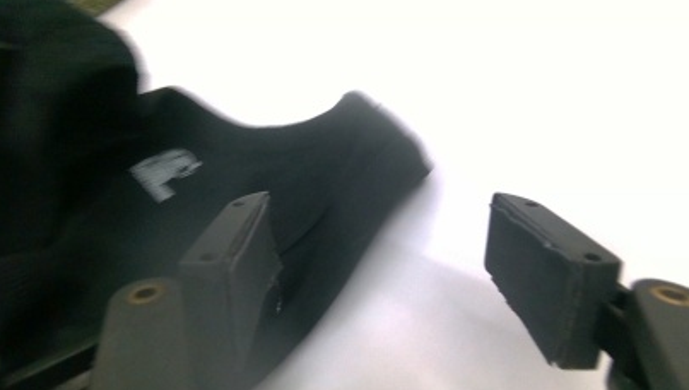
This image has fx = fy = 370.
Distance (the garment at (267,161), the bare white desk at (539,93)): 134 millimetres
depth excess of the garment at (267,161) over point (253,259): 92 millimetres
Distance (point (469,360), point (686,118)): 141 millimetres
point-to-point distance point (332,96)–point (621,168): 137 millimetres
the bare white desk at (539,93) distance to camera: 178 millimetres
